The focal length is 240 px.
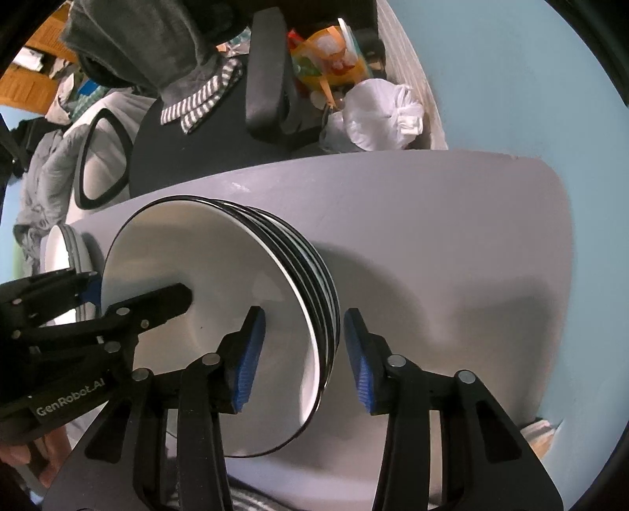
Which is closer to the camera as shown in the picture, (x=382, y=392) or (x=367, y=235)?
(x=382, y=392)

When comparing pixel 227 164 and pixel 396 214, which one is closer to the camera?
pixel 396 214

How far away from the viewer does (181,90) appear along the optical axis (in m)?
0.442

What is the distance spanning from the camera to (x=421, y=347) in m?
0.142

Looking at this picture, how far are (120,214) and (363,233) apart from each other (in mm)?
261

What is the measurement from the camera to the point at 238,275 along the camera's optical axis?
0.126 m

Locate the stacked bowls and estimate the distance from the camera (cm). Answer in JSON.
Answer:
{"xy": [220, 315], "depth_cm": 13.4}

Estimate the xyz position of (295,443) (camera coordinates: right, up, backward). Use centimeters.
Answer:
(-0.8, -17.2, -17.1)

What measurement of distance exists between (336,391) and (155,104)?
0.764 meters

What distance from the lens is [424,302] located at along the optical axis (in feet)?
0.463

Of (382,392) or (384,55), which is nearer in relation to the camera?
(382,392)

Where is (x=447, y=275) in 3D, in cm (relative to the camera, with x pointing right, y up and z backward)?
(9.2, -1.4, -13.6)

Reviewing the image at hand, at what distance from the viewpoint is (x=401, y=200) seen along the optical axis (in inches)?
5.64

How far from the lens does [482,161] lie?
0.124m

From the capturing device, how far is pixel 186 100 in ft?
1.434

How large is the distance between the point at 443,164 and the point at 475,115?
0.726 ft

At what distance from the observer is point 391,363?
0.248ft

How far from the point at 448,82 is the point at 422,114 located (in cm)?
12.6
